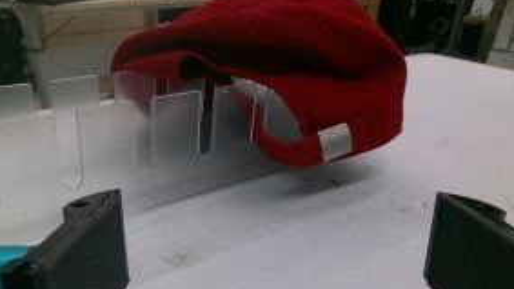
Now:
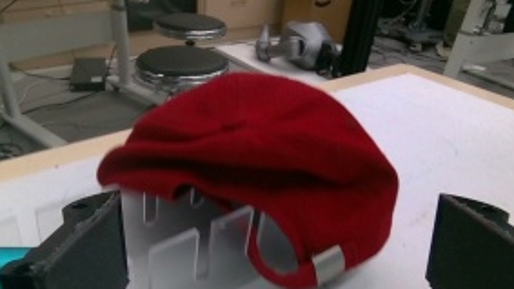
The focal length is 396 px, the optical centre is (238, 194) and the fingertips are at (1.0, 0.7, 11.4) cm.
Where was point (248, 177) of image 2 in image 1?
[254, 56]
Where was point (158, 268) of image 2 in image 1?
[162, 141]
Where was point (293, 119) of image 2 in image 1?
[300, 1]
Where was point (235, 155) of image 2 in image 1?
[240, 28]
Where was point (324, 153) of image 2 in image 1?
[328, 30]
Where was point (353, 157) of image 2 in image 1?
[359, 37]
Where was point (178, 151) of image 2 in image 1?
[186, 31]
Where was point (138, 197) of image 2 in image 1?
[149, 81]
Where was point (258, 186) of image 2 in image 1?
[263, 63]
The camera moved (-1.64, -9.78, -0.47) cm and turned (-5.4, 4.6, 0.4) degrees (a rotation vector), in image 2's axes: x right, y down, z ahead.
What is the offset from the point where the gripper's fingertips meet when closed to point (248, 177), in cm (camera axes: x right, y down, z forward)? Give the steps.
Match in image 1: (254, 56)
Lens distortion: small
Corrected for the turn = (254, 56) rotated by (5.4, -4.6, -0.4) degrees = (221, 13)
Parallax in y = 13 - 177 = -164 px
Pixels from centre = 13 - 194 = -181 px
Depth = (focal length * move down - pixels from centre * move ahead) / parallax = (396 * (-9.78) - (-181) * (-0.47)) / (-164) = (-3872.88 - 85.07) / (-164) = -3957.95 / (-164) = 24.1 cm
Right of the camera = (x - centre x) * depth / focal length = (248 - 238) * 24.1 / 396 = 0.6 cm
Down from the camera = (y - centre y) * depth / focal length = (177 - 194) * 24.1 / 396 = -1.0 cm
From the fingertips = (right, down, depth) - fingertips = (0.6, -1.0, 24.1) - (1.0, 0.7, 11.4) = (-0.4, -1.7, 12.7) cm
Between the fingers? no
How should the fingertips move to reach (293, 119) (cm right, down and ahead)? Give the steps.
Match in image 1: (300, 1)
Lens distortion: small
Corrected for the turn = (300, 1) rotated by (5.4, -4.6, -0.4) degrees = (269, -46)
Parallax in y = -46 - 119 = -165 px
Pixels from centre = -46 - 194 = -240 px
Depth = (focal length * move down - pixels from centre * move ahead) / parallax = (396 * (-9.78) - (-240) * (-0.47)) / (-165) = (-3872.88 - 112.8) / (-165) = -3985.68 / (-165) = 24.2 cm
Right of the camera = (x - centre x) * depth / focal length = (293 - 238) * 24.2 / 396 = 3.4 cm
Down from the camera = (y - centre y) * depth / focal length = (119 - 194) * 24.2 / 396 = -4.6 cm
From the fingertips = (right, down, depth) - fingertips = (3.4, -4.6, 24.2) - (1.0, 0.7, 11.4) = (2.4, -5.3, 12.8) cm
Between the fingers? no
